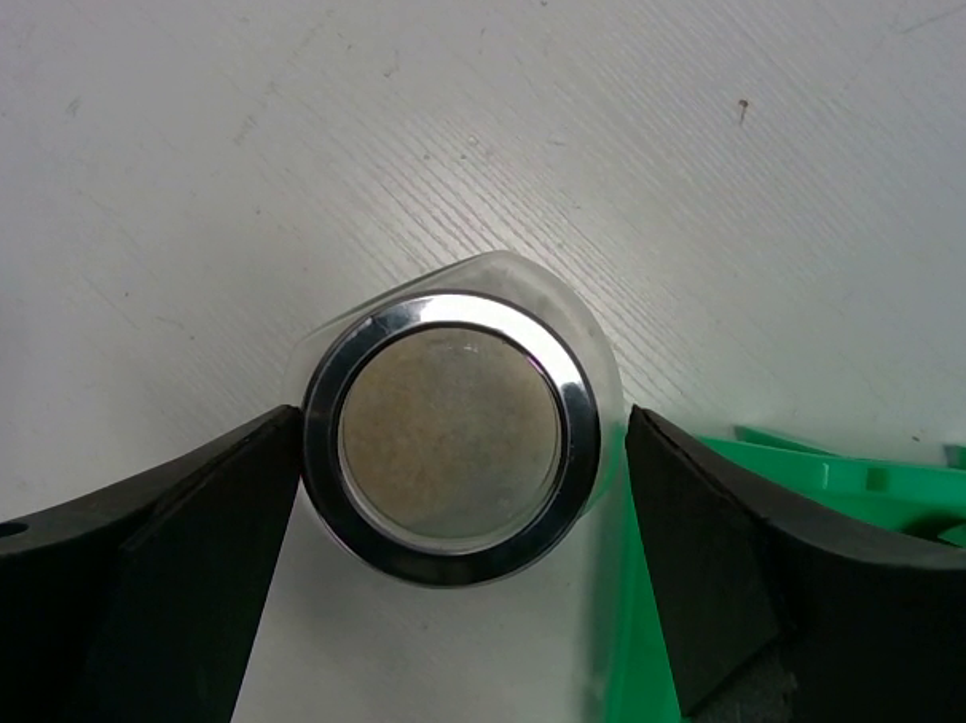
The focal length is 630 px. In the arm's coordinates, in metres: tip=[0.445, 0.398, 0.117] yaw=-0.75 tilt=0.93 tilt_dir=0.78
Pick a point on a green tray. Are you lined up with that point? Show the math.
Green tray: pixel (954, 500)
Where the gripper would land if lowered vertically: (465, 419)
Offset right in the image ≈ 0.141 m
Offset up in the image ≈ -0.025 m
Image right, in the arm's axes = (cos(yaw), sin(yaw)) = (cos(-0.75), sin(-0.75)) = (0.732, -0.682)
Image up, in the arm's axes = (-sin(yaw), cos(yaw)) = (0.682, 0.732)
Move = offset right × image right + offset up × image up = 0.141 × (0.732, -0.682) + (-0.025) × (0.682, 0.732) = (0.086, -0.114) m
Target = tip + move = (0.445, 0.398) + (0.086, -0.114) = (0.531, 0.284) m
Distance to move = √(0.086² + (-0.114)²) = 0.143 m
Lined up (within 0.02 m)? 0.143 ≥ 0.02, so no
